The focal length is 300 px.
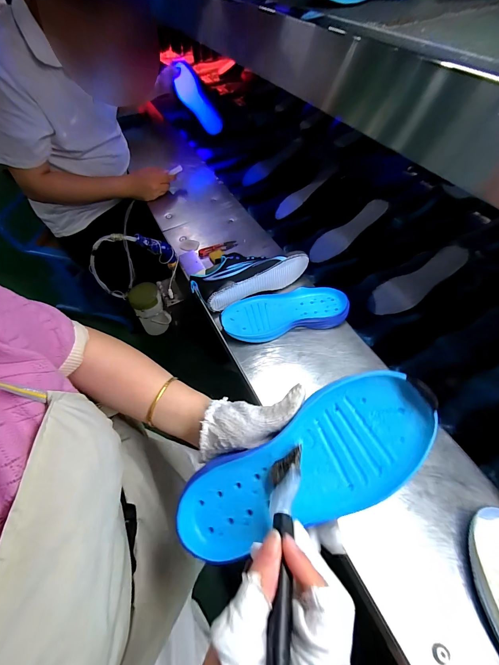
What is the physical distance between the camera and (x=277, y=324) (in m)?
0.596

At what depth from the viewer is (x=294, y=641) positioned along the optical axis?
0.725 ft

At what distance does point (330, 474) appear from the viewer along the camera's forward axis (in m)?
0.304

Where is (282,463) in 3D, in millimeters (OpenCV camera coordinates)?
(28, 115, 303)

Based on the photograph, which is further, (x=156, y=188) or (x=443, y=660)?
(x=156, y=188)

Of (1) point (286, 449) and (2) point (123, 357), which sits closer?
(1) point (286, 449)

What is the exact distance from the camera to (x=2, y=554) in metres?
0.178

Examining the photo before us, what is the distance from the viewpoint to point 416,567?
17.80 inches

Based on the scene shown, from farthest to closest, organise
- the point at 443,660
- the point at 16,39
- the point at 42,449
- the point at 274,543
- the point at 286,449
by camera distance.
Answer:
the point at 16,39, the point at 443,660, the point at 286,449, the point at 274,543, the point at 42,449

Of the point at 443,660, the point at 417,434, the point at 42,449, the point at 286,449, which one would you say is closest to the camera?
the point at 42,449

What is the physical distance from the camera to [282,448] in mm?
311

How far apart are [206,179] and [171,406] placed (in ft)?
2.562

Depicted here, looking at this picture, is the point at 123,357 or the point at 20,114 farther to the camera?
the point at 20,114

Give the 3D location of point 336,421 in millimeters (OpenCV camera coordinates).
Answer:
(79, 78, 307)

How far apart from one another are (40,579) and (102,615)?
0.186ft

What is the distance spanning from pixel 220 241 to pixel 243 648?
679 mm

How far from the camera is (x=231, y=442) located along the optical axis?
32.1 centimetres

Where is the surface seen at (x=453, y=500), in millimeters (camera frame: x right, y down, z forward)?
(282, 226, 491)

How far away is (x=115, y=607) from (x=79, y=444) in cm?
11.4

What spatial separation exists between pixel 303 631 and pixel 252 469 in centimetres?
11.3

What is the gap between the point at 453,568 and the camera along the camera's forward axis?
17.80 inches

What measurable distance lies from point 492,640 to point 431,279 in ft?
1.796

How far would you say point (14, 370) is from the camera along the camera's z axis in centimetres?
21.7
